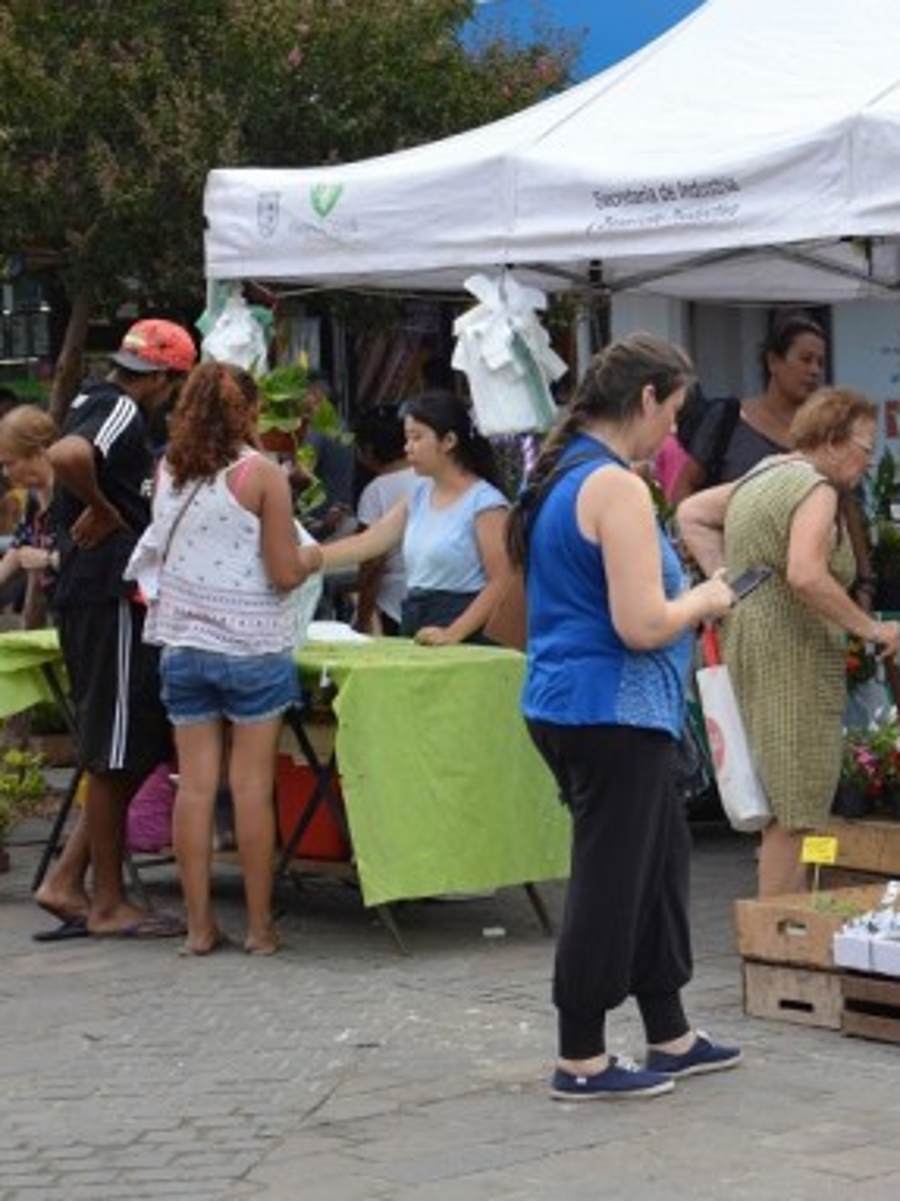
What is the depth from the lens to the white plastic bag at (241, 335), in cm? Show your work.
Edges: (238, 283), (238, 368)
Real size across the view ≈ 31.7 cm
Size in the image = 368 − 283 = 85 px
Focal length ≈ 2970 px
Distance from the camera = focal length × real size ÷ size in the image = 2970 × 31.7 ÷ 85 = 1107.6 cm
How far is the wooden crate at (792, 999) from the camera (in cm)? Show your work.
Edges: (741, 987), (842, 1002)
Real size across the view ≈ 27.0 cm
Size in the image = √((842 − 741)² + (1002 − 987)²) = 102 px
Distance from the camera = focal length × real size ÷ size in the image = 2970 × 27.0 ÷ 102 = 786.2 cm
